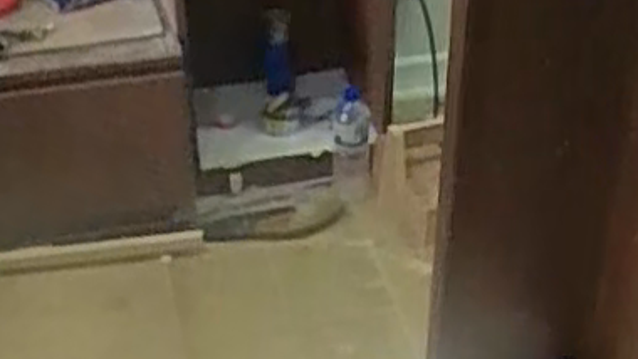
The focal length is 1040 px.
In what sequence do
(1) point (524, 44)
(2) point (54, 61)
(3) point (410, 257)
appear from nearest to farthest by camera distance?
(1) point (524, 44)
(2) point (54, 61)
(3) point (410, 257)

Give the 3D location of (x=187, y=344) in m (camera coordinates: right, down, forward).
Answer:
(-0.228, 0.288, 1.849)

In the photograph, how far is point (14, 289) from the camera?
1763 millimetres

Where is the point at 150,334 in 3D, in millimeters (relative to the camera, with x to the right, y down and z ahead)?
(-286, 265, 1813)

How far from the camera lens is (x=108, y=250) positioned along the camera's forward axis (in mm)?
1849

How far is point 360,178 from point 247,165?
215 millimetres

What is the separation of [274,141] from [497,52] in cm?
153.0

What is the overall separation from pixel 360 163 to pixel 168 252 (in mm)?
383

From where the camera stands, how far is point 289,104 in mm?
1969

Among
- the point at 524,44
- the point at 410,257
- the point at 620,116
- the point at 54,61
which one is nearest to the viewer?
the point at 524,44

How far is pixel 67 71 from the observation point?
5.399 ft

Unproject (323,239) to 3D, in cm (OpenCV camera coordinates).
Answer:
(0.9, 11.7, 205.1)

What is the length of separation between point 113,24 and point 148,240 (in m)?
0.388

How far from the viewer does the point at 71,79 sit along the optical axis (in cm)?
163.1

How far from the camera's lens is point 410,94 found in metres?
2.220

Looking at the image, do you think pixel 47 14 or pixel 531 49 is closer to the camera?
pixel 531 49

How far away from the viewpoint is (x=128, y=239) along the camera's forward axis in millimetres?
1839

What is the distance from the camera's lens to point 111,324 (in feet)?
5.877

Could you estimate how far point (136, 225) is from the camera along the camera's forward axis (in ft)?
6.153

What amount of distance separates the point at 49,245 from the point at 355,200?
559 mm

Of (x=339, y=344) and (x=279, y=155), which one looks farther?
(x=279, y=155)

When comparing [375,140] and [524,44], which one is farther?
[375,140]

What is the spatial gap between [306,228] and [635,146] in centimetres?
143.8
